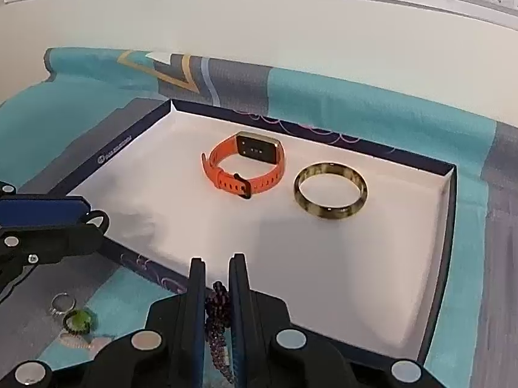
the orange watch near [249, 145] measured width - 7.0 cm
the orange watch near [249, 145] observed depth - 33.9 cm
